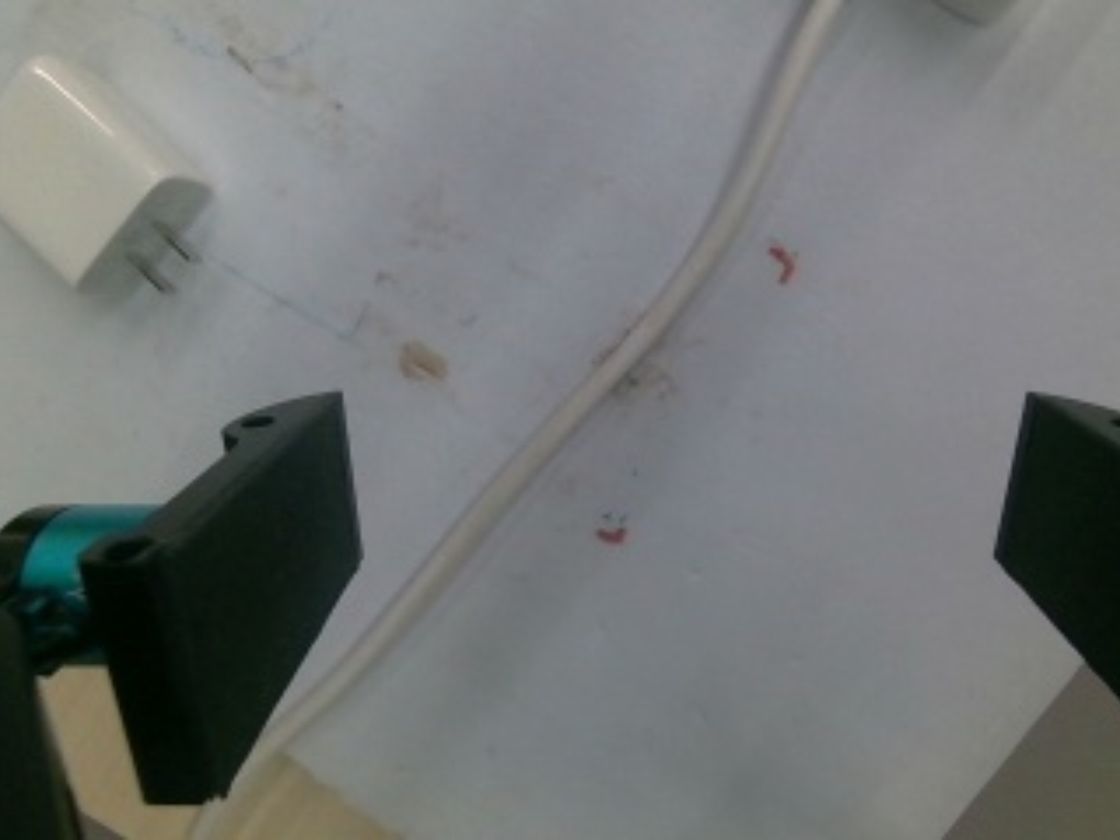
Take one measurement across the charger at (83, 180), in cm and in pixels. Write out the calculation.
Physical size: about 4.6 cm
Endpoints: (27, 243), (138, 121)
Size in pixels = sqrt((138 - 27)^2 + (243 - 121)^2) = 165 px
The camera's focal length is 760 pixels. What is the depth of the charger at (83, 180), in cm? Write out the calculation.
Depth = focal length * physical size / size in pixels = 760 * 4.6 / 165 = 21.2 cm
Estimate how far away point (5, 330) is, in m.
0.24
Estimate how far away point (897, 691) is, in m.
0.24
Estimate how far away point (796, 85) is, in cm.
21.4
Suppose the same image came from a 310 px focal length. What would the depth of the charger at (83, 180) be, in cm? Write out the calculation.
Depth = focal length * physical size / size in pixels = 310 * 4.6 / 165 = 8.6 cm
